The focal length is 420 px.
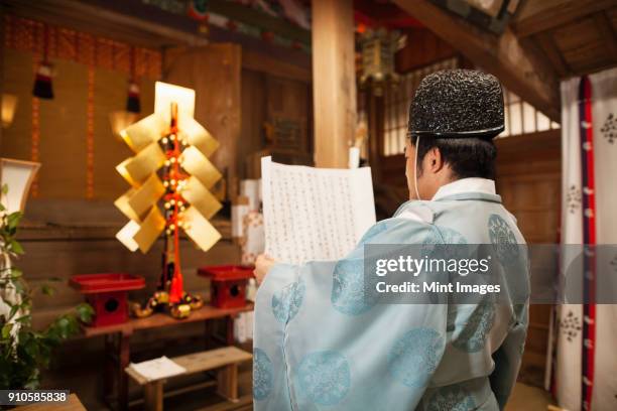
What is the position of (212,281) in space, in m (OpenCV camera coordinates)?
(-0.85, 0.67, 3.70)

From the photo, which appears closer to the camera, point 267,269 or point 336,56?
point 267,269

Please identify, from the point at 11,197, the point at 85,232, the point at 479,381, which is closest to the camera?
the point at 479,381

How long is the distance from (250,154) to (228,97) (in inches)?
46.3

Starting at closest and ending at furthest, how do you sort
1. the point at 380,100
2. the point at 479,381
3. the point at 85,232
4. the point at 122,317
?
the point at 479,381
the point at 122,317
the point at 85,232
the point at 380,100

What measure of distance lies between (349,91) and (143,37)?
370 cm

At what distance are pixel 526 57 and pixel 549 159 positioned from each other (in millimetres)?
2116

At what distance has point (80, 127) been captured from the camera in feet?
20.5

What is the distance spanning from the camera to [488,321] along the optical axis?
1.21 metres

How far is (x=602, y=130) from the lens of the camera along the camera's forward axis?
335cm

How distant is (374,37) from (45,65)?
4343mm

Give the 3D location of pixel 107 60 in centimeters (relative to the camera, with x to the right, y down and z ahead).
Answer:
(-293, -211, 613)

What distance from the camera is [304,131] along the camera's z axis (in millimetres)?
7172

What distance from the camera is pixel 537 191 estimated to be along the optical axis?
5047 millimetres

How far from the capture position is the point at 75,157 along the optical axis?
6.17 m

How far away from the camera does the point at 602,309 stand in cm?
330

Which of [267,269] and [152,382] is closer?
[267,269]

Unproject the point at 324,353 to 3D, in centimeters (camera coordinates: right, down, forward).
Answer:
(4, 41, 117)

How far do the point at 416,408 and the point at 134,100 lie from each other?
639 centimetres

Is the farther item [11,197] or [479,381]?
[11,197]

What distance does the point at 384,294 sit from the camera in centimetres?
113

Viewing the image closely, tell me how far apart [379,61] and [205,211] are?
2.85m

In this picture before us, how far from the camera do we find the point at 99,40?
19.6 ft
